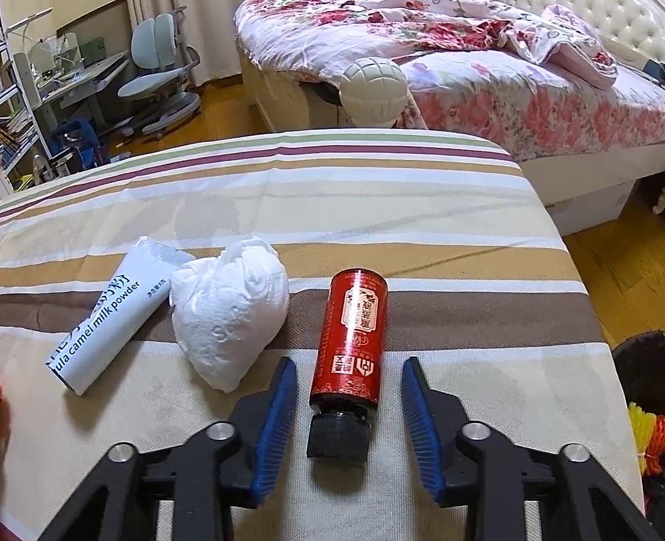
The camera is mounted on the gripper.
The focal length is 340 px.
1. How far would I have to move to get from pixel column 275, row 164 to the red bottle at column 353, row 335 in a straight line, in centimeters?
About 16.1 centimeters.
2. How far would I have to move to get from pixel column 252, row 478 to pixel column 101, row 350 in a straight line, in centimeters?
About 9.9 centimeters.
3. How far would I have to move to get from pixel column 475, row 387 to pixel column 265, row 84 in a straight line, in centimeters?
About 153.7 centimeters.
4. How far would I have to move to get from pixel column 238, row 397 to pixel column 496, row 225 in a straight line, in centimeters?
About 16.0 centimeters.
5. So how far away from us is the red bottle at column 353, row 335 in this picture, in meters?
About 0.114 meters.
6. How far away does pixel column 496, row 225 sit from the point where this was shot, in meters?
About 0.178 meters.
